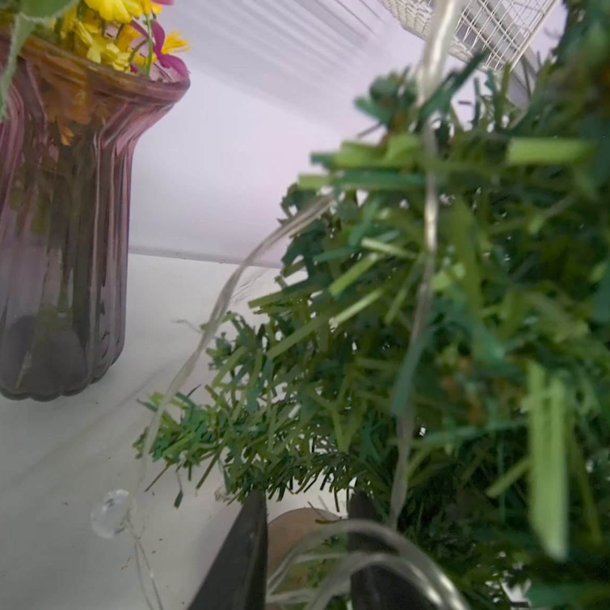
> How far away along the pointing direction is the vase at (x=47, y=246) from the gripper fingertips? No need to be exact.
Around 0.12 m
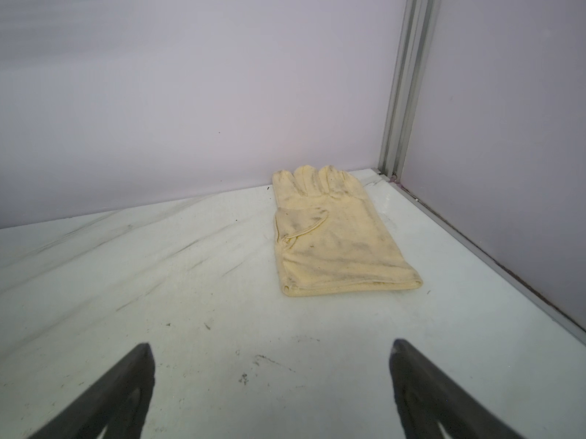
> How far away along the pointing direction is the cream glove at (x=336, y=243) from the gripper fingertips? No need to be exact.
Around 0.18 m
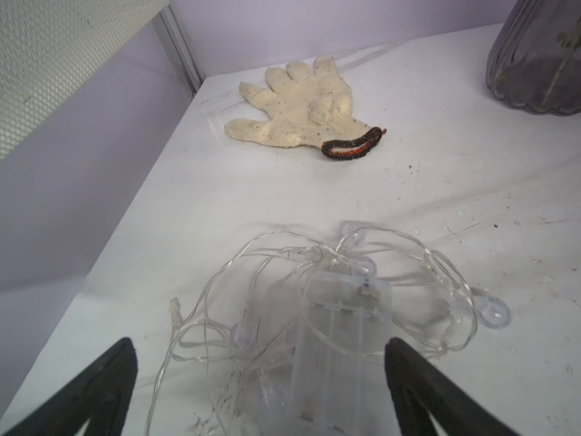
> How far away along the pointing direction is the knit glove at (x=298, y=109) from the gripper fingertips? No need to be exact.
Around 0.25 m
